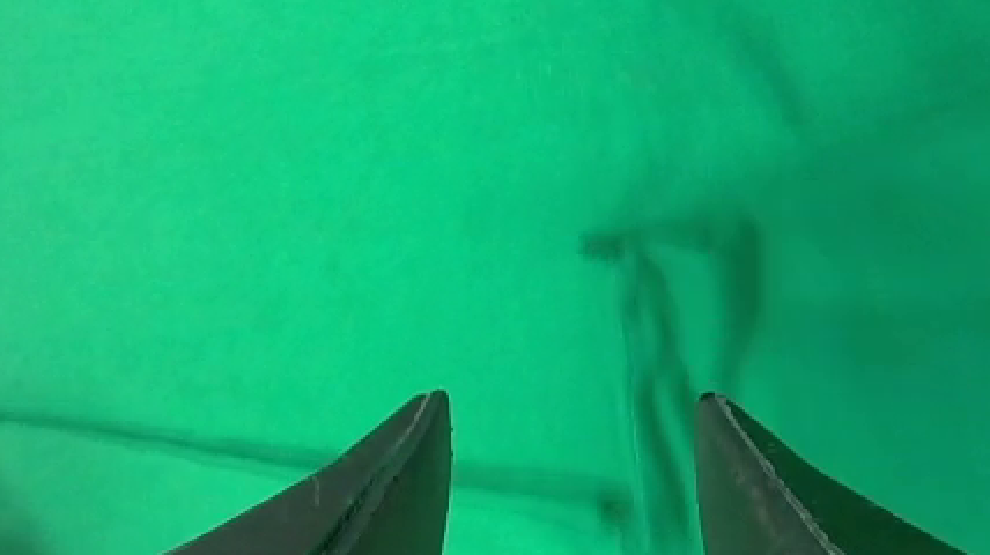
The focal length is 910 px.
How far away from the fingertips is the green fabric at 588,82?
approximately 8.7 centimetres
